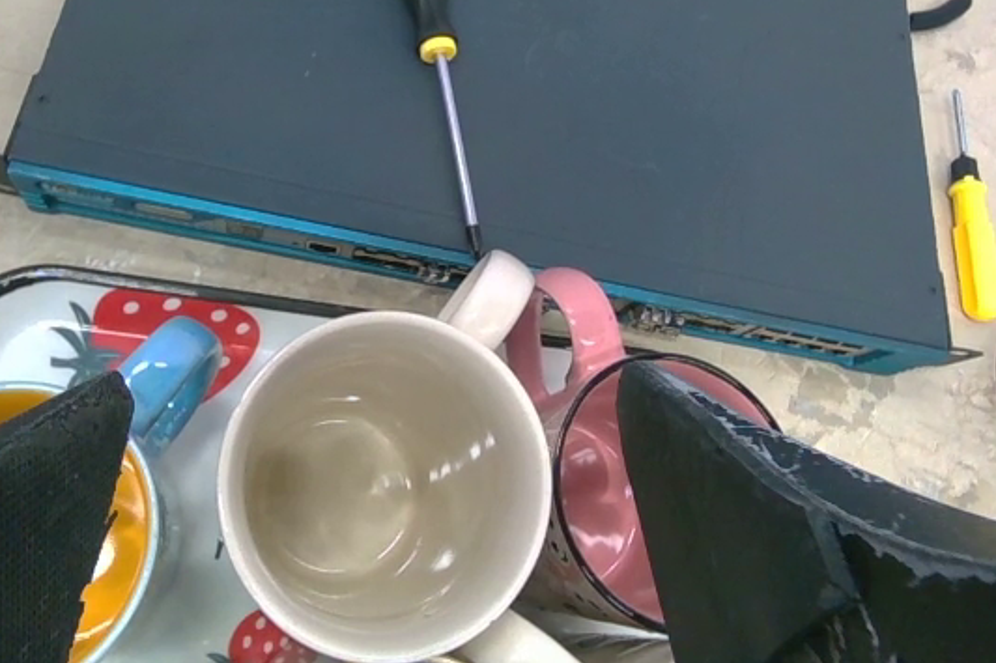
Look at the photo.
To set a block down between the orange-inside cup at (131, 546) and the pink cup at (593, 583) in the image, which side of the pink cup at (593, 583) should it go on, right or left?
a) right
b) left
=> b
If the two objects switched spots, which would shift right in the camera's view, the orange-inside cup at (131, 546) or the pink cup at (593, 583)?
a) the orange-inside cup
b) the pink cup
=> a
